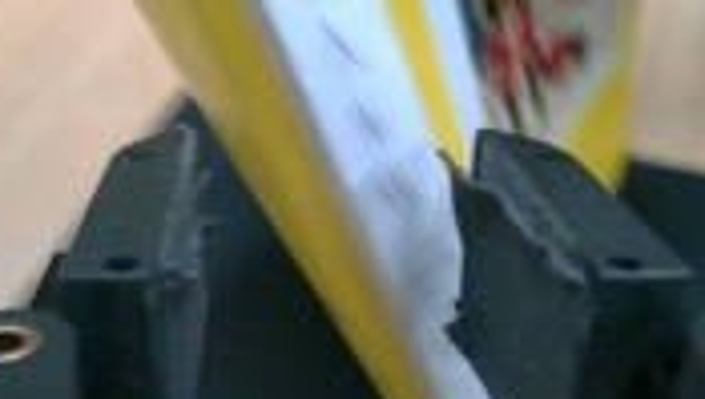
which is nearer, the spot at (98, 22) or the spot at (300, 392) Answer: The spot at (300, 392)
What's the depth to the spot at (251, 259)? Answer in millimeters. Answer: 242 millimetres
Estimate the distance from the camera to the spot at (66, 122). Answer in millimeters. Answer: 344 millimetres
